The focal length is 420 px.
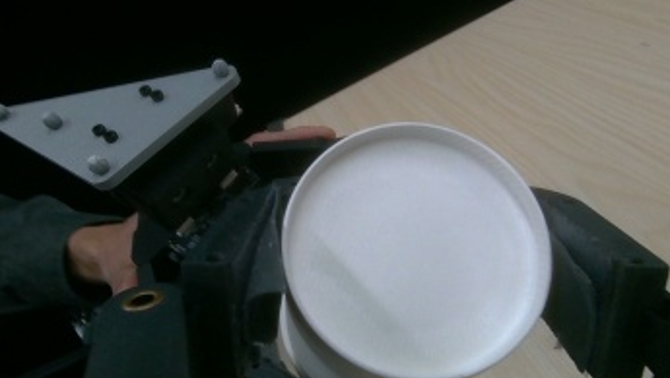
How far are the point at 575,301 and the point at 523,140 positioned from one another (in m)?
0.285

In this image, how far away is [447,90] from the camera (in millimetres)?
422

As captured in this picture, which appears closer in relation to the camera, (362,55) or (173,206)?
(173,206)

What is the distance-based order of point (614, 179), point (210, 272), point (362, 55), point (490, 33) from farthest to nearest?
point (362, 55)
point (490, 33)
point (614, 179)
point (210, 272)

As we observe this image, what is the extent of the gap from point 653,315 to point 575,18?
0.455 metres

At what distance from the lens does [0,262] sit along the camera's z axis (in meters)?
0.270

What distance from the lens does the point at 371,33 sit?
28.50 inches

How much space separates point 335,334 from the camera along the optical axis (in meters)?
0.081

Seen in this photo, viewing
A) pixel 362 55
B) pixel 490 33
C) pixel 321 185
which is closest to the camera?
pixel 321 185

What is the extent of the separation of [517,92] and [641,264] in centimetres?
34.8

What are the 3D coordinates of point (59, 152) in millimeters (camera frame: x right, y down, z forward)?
(-95, -13, 151)

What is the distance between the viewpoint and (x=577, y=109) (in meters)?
0.335

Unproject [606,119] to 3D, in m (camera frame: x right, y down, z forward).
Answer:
(0.214, -0.055, 0.316)

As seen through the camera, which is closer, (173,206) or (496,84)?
(173,206)

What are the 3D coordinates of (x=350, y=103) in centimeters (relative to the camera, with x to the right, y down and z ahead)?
(1.9, -9.6, 47.6)

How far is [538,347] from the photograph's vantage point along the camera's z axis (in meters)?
0.226

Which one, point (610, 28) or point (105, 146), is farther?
point (610, 28)

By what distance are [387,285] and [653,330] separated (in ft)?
0.153

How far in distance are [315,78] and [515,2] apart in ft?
1.158

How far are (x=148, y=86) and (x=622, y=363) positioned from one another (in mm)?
164

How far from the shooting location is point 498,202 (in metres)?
0.091

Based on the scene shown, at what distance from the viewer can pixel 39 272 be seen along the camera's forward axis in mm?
265

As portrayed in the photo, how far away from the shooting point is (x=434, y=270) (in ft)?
0.282
